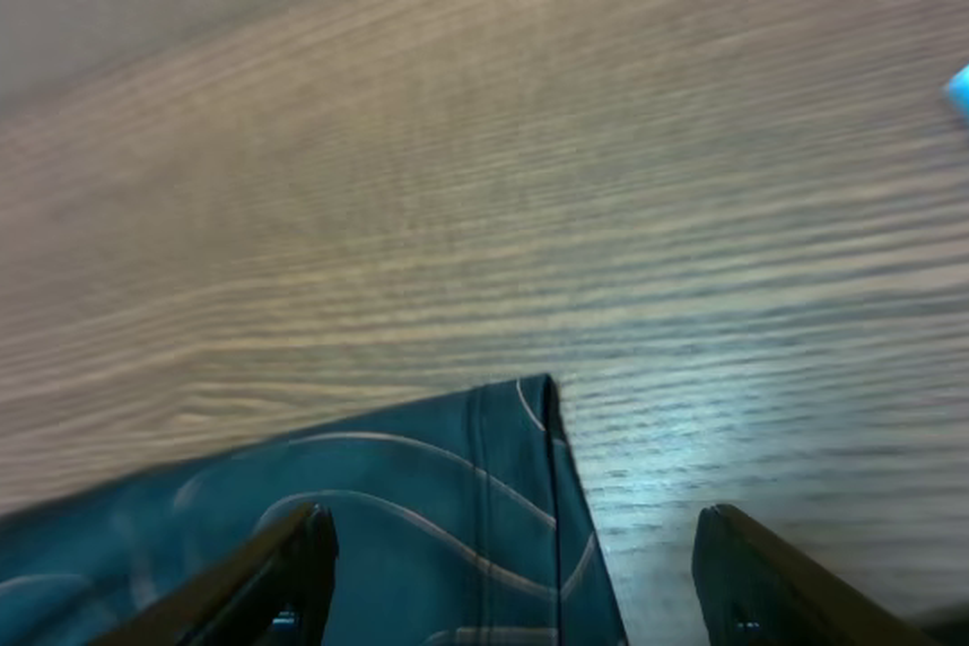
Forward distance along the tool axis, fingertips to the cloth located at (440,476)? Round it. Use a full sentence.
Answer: Depth-wise, along the approach, the cloth located at (440,476) lies in front of the fingers by 5 centimeters.
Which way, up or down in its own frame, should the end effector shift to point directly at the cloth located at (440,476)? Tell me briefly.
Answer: It's down in the gripper's frame.
